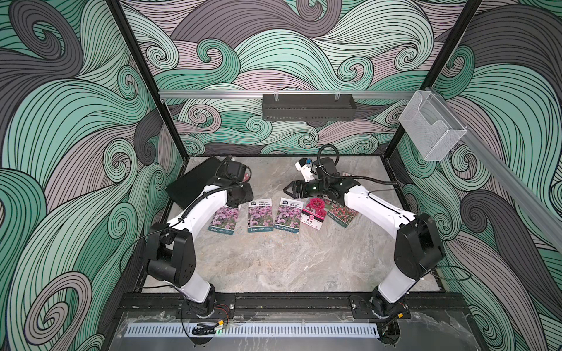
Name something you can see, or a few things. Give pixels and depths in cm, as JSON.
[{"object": "black base rail", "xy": [130, 306], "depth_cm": 75.5}, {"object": "white slotted cable duct", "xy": [154, 330], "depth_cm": 71.1}]
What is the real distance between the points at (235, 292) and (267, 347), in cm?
20.2
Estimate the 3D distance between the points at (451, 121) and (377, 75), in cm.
34.0
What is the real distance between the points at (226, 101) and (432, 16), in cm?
86.3
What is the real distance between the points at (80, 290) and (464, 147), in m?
1.325
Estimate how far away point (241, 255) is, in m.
0.873
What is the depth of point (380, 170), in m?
1.178
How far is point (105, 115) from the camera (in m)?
0.696
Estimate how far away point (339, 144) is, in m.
1.228
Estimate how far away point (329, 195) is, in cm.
65.9
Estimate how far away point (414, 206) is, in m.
1.038
